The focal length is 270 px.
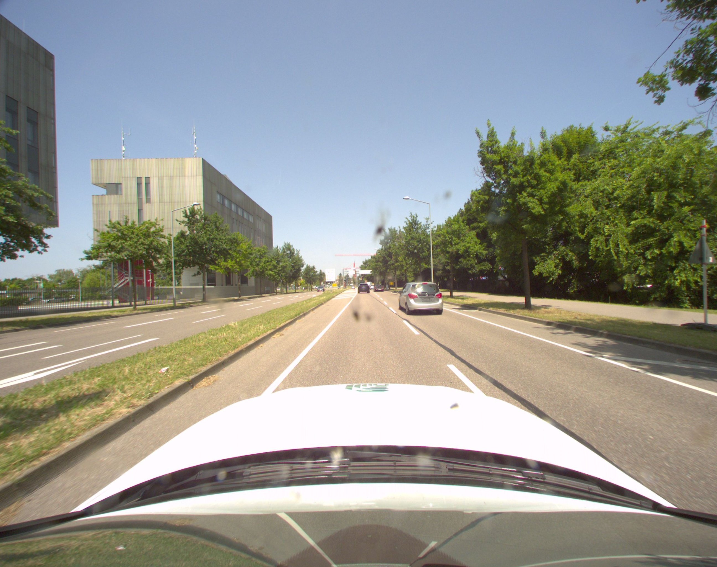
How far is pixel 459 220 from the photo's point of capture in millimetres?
22163

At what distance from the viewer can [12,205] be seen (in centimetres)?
1235

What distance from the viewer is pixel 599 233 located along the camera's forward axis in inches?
639

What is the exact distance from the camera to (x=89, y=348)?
24.0ft

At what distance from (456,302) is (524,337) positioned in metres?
10.9

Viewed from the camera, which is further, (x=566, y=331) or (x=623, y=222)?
(x=623, y=222)

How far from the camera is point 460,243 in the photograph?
20.4 metres

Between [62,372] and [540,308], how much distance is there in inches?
619

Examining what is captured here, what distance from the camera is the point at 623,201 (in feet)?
51.3

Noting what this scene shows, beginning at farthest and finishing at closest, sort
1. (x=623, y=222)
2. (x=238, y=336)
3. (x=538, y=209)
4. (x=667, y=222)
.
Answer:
(x=623, y=222), (x=667, y=222), (x=538, y=209), (x=238, y=336)

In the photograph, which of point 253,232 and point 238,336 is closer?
point 238,336

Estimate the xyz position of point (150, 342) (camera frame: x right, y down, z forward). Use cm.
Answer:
(-616, 173, 774)

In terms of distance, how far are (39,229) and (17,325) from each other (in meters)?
5.02

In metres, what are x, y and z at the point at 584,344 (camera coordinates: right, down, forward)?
(5.24, 1.46, 6.36)

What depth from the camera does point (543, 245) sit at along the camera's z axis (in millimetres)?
18903

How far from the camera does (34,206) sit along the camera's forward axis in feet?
49.1

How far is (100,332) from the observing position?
35.0 ft

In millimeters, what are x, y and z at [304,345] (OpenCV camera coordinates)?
(-1472, 1566, 6669)

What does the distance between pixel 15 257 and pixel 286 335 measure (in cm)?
1592

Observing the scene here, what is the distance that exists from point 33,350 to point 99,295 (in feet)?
81.0

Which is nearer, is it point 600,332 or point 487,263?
point 600,332

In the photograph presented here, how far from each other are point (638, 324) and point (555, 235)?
41.8 feet

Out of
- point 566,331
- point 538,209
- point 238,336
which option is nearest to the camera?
point 238,336
